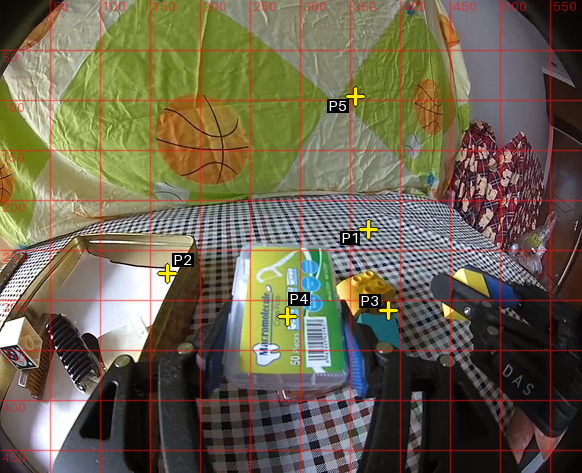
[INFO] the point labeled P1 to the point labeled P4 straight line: 11.8 inches.
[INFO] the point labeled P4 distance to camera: 3.7 inches.
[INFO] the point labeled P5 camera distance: 13.5 inches.
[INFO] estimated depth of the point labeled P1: 13.8 inches.
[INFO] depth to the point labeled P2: 8.8 inches.
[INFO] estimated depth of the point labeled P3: 8.0 inches.
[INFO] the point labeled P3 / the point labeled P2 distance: 9.5 inches.
